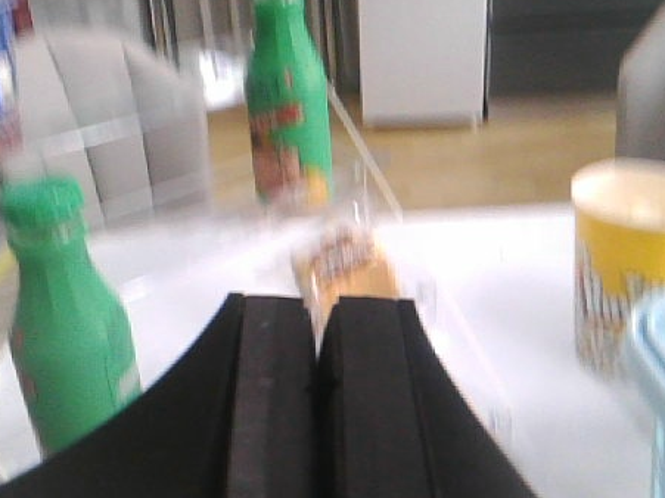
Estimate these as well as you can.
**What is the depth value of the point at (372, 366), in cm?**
~9.5 cm.

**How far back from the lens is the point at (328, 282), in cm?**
~54.3 cm.

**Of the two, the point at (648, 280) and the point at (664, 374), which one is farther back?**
The point at (648, 280).

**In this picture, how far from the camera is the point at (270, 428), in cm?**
~8.5 cm.

